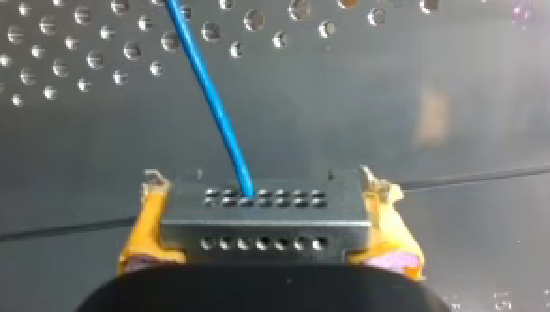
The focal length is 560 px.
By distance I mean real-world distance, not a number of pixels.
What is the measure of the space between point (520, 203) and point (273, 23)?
5.25 inches

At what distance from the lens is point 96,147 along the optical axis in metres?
0.30

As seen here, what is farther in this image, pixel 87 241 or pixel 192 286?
pixel 87 241

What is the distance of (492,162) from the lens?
24.2 centimetres

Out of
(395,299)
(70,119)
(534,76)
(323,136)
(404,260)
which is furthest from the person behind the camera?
(70,119)

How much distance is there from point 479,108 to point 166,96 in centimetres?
14.5

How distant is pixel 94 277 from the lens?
1.038 feet

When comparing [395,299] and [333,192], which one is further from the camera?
[333,192]

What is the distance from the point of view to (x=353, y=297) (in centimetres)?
8.2

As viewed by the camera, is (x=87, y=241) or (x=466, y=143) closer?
(x=466, y=143)

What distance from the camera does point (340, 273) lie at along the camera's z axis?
88 mm

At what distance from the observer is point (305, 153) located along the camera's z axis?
26.5cm

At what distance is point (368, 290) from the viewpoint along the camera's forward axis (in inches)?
3.30

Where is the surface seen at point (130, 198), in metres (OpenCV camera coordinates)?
(-0.077, 0.022, 0.298)

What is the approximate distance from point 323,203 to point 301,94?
5.80 inches

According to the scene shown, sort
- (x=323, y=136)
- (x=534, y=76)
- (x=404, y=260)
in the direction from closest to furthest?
(x=404, y=260)
(x=534, y=76)
(x=323, y=136)

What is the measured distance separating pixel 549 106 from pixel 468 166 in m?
0.04

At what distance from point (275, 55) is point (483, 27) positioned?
0.09 m

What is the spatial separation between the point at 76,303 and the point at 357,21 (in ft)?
0.73

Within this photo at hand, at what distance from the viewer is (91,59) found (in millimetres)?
290

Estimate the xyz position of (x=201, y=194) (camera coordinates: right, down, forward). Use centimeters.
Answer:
(-1.6, 0.8, 12.2)

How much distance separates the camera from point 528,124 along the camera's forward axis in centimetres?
23.5

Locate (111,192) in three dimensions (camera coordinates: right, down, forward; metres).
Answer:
(-0.088, 0.020, 0.301)
